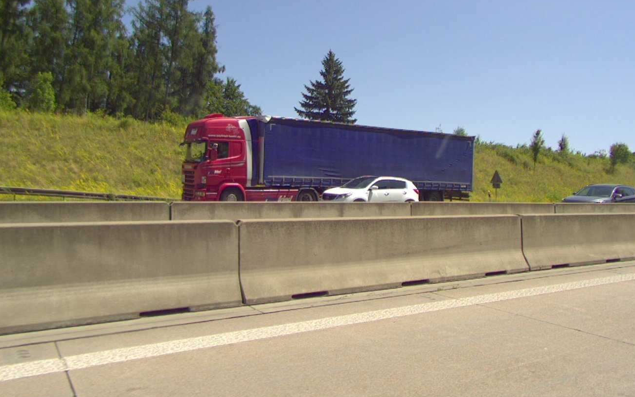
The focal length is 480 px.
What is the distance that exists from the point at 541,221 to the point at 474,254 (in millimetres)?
2153

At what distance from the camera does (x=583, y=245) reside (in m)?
10.9

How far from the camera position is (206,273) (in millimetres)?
5859

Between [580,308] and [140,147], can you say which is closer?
[580,308]

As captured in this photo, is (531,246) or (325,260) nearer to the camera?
(325,260)

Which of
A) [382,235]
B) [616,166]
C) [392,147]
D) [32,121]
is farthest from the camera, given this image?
[616,166]

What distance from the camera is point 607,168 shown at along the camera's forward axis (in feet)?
226

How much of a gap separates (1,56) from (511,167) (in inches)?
2133

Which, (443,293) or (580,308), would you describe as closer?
(580,308)

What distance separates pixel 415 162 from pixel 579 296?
61.4 feet

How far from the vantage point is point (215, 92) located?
76.9 m

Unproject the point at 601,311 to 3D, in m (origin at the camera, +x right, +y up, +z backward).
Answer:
(3.54, -1.35, -6.41)

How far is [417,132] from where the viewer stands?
2548 cm

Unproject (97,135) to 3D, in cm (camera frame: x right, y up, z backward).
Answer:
(-1444, 396, -3042)

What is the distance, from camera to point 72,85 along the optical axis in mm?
59387

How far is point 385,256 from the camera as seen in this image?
7.59 m

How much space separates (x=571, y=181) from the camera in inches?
2286

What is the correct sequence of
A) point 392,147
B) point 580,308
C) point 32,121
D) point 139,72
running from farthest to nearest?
1. point 139,72
2. point 32,121
3. point 392,147
4. point 580,308

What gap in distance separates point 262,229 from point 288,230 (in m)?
0.45

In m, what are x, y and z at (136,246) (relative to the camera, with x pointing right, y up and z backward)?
(-2.06, -0.53, -5.34)

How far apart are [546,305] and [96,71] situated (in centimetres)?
5735

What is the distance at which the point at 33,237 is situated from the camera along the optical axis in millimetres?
4749

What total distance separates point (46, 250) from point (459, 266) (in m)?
6.40
